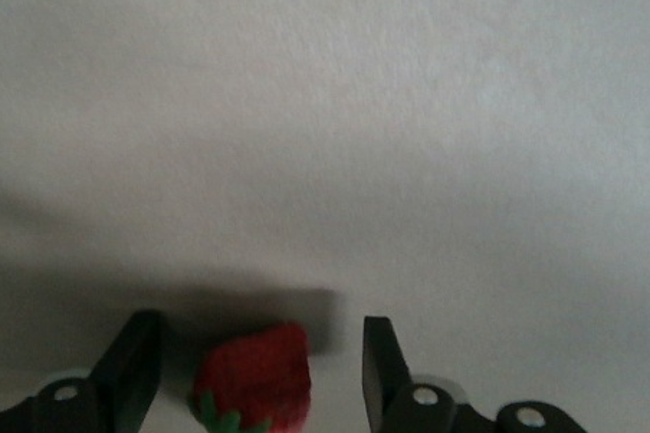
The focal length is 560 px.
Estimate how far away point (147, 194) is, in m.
0.144
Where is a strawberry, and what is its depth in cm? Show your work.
Position in the image: (252, 387)
Edge pixels: (198, 420), (309, 385)
Apparent size = sqrt((309 - 198)^2 + (420 - 385)^2) = 116 px
Actual size: about 3.0 cm
Depth = focal length * actual size / apparent size = 560 * 3.0 / 116 = 14.5 cm
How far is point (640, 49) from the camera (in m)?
0.172
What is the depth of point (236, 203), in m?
0.151
